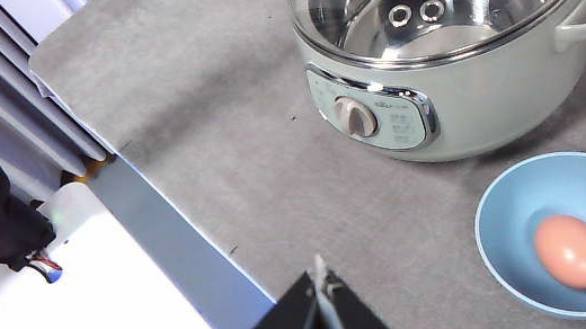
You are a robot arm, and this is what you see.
The gripper tips — how far from the brown egg?
Answer:
28.3 cm
